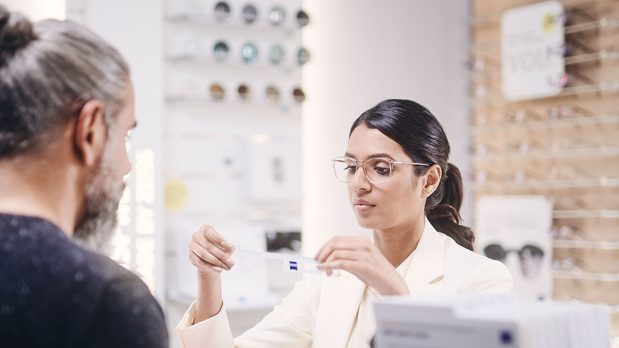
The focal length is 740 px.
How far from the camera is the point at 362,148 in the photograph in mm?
2380

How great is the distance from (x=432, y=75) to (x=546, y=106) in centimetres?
95

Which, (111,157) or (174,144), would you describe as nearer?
(111,157)

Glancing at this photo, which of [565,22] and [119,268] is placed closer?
[119,268]

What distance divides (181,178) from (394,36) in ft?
6.64

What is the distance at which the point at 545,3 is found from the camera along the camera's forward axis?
5.02 meters

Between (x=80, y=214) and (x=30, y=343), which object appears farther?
(x=80, y=214)

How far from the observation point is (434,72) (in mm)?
5729

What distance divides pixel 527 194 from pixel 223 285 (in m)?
2.29

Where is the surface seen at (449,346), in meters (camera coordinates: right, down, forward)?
(0.23, 0.29, 1.23)

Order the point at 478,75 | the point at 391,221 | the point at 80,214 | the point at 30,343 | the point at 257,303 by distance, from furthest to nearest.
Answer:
the point at 478,75 > the point at 257,303 > the point at 391,221 > the point at 80,214 > the point at 30,343

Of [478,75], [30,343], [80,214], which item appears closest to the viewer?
[30,343]

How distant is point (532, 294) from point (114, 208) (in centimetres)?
422

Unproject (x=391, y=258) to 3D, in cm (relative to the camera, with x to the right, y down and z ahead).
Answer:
(27, 27, 239)

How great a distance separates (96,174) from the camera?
1198 mm

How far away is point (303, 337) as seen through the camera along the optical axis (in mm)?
2428

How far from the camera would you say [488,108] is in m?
5.58

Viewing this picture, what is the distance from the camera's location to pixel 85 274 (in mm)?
1057

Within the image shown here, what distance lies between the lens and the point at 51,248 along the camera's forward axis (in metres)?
1.07

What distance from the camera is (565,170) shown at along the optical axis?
196 inches

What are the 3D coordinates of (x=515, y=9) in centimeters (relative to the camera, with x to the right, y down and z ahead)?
(148, -118, 525)

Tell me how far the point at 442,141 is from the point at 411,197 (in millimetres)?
234

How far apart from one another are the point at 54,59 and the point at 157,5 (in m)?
3.60
